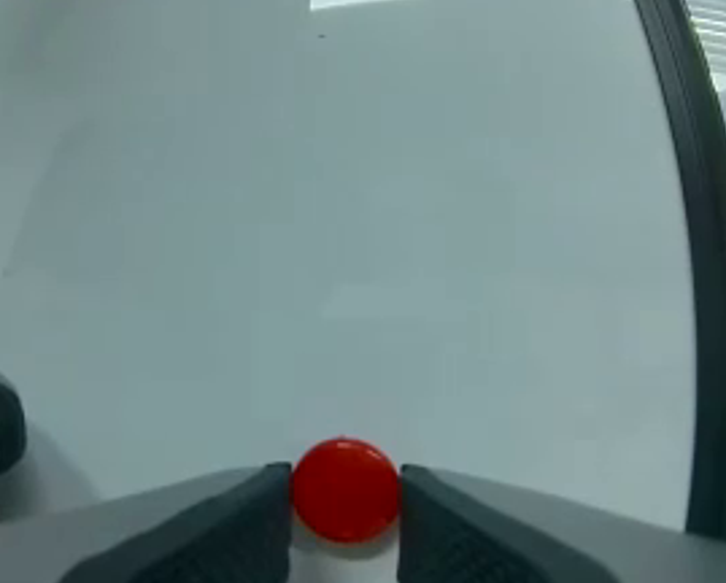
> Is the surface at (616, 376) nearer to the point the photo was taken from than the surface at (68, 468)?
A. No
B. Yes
B
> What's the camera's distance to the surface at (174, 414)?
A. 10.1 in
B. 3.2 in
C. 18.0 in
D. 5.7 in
D
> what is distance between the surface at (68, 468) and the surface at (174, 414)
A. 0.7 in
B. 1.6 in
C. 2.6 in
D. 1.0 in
C
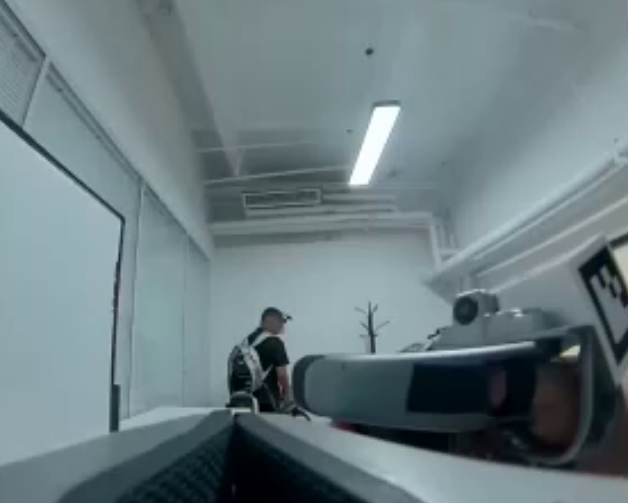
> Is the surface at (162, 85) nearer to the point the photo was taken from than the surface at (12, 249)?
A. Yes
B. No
B
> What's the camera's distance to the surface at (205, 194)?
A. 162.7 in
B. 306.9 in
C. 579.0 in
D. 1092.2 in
A
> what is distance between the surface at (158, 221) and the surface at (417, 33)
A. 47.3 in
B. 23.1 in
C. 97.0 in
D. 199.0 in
C
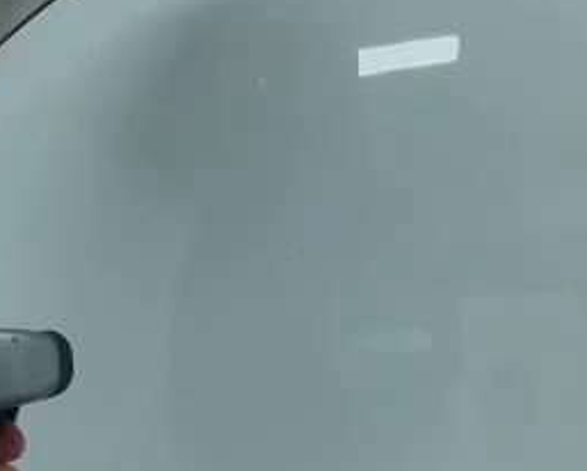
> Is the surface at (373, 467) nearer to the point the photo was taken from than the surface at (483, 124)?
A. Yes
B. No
A
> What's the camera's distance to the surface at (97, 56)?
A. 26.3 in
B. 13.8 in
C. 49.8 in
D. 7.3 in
B
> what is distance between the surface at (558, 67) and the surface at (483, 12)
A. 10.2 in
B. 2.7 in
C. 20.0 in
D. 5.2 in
B
